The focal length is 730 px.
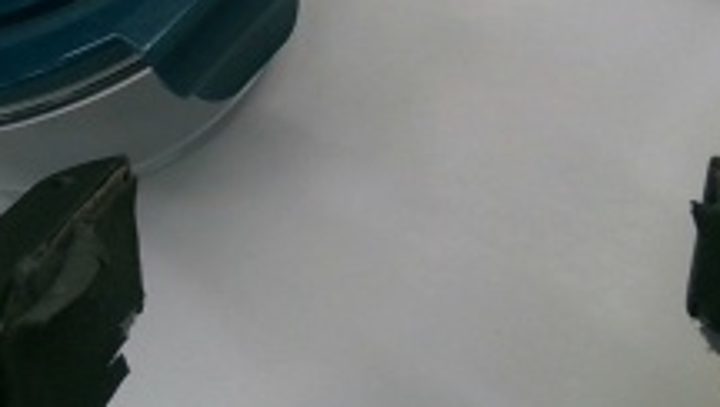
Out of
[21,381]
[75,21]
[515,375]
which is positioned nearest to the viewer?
[21,381]

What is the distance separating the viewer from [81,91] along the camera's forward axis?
14.4 centimetres

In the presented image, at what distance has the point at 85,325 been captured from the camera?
0.260 feet

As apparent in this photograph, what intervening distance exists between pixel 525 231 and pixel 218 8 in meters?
0.097

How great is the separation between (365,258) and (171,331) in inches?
2.09

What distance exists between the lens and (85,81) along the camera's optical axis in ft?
0.468

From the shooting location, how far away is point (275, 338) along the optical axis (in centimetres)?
18.4

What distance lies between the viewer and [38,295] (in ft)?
0.233

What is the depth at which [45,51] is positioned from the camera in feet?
0.463

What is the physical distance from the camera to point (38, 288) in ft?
0.234

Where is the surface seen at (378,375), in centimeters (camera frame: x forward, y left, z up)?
(17.7, -0.4, -4.1)

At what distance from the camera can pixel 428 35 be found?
224 mm

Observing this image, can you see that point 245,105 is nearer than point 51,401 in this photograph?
No

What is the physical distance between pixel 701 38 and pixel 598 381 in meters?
0.109

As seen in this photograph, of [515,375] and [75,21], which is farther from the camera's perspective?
[515,375]

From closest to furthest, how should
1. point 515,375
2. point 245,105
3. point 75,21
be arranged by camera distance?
point 75,21 → point 515,375 → point 245,105

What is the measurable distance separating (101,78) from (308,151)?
76 mm

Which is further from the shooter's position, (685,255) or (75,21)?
(685,255)

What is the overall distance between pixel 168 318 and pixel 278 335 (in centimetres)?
3.0

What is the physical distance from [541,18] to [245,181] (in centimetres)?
10.4

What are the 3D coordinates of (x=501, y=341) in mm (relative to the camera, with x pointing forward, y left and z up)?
(178, -34, -33)

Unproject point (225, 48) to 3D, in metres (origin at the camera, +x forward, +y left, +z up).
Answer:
(0.151, 0.028, 0.033)

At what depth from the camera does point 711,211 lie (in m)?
0.091
